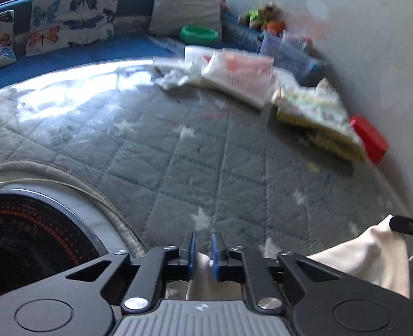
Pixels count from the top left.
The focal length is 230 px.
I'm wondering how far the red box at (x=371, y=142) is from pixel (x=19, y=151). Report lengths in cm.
They're about 140.3 centimetres apart.
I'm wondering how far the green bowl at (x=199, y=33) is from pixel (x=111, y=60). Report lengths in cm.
They're about 73.9 centimetres apart.
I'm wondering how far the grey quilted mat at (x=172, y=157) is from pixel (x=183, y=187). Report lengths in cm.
They're about 4.1 centimetres apart.
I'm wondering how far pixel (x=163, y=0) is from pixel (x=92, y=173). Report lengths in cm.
They're about 172.2 centimetres apart.
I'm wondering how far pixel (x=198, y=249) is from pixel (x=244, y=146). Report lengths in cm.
They're about 15.5 centimetres apart.
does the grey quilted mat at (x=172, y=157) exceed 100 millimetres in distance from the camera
yes
